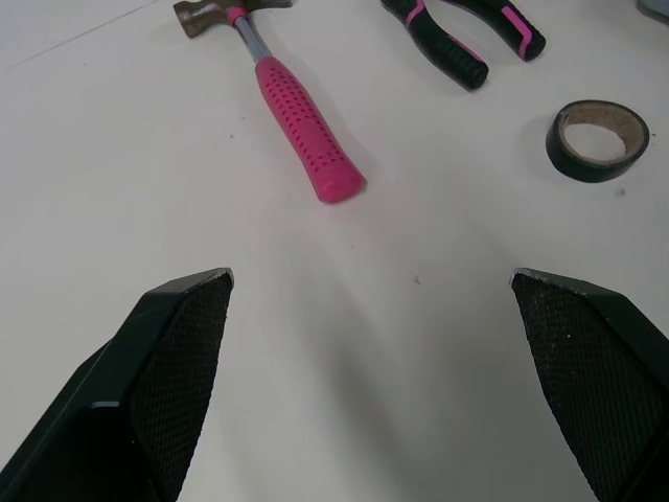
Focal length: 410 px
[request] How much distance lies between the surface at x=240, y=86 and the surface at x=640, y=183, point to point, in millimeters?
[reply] It comes to 212 mm.
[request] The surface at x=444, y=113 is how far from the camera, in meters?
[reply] Somewhere near 0.215 m.
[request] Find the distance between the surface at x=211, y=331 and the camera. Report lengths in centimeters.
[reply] Somewhere near 8.7 cm.
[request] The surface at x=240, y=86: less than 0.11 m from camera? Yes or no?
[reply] no
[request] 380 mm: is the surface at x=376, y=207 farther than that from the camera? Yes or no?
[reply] no
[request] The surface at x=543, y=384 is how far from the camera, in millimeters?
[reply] About 87 mm.
